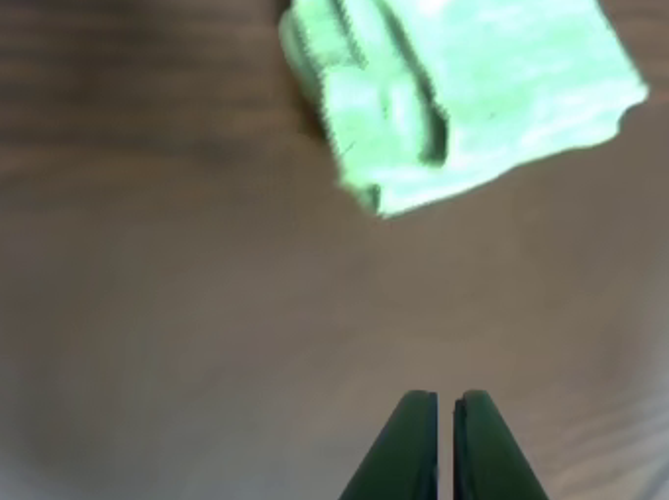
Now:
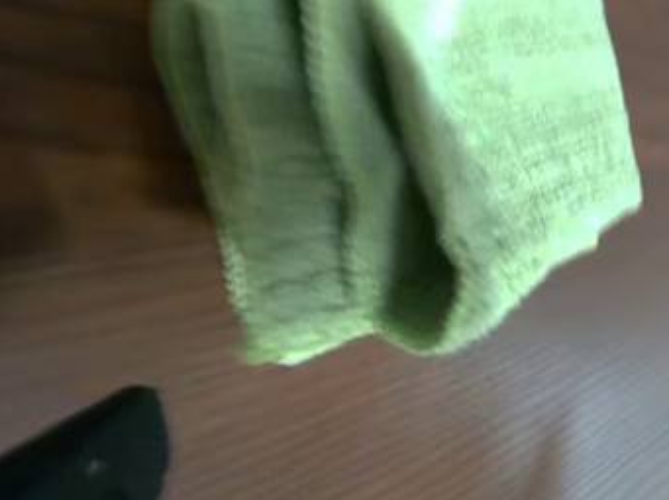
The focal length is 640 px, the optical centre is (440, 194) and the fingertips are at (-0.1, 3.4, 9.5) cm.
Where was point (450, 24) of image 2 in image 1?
out of view
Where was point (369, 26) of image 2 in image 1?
[383, 6]
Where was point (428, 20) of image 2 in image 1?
out of view
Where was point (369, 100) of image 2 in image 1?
[393, 46]
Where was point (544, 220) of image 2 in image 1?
[529, 99]
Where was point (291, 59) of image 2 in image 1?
[344, 33]
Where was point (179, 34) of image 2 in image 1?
[292, 38]
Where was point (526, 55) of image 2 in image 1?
[508, 5]
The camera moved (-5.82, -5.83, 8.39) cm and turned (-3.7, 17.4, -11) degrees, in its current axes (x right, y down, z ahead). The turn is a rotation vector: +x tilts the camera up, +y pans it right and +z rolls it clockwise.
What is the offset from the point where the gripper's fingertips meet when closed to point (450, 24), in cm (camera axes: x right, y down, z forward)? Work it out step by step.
In image 1: out of view, so can't triangulate
Depth by eye ~ 14.9 cm
Right of the camera = (x - centre x) * depth / focal length = (450 - 440) * 14.9 / 640 = 0.2 cm
Down from the camera = (y - centre y) * depth / focal length = (24 - 194) * 14.9 / 640 = -4.0 cm
Offset = (right, down, depth) - fingertips = (0.2, -4.0, 14.9) - (-0.1, 3.4, 9.5) = (0.3, -7.4, 5.4) cm
If I closed now, would that point be between the fingertips? no
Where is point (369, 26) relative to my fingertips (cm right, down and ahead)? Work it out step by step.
In image 1: (383, 6)
Lens distortion: small
Without the rotation = (383, 6) rotated by (3.7, -17.4, 11) degrees = (219, -83)
Parallax in x = 219 - 369 = -150 px
Pixels from centre = 219 - 440 = -221 px
Depth = (focal length * move right - pixels from centre * move ahead) / parallax = (640 * (-5.82) - (-221) * 8.39) / (-150) = (-3724.8 - (-1854.19)) / (-150) = -1870.61 / (-150) = 12.5 cm
Right of the camera = (x - centre x) * depth / focal length = (369 - 440) * 12.5 / 640 = -1.4 cm
Down from the camera = (y - centre y) * depth / focal length = (26 - 194) * 12.5 / 640 = -3.3 cm
Offset = (right, down, depth) - fingertips = (-1.4, -3.3, 12.5) - (-0.1, 3.4, 9.5) = (-1.3, -6.7, 3.0) cm
If I closed now, would that point be between the fingertips? no
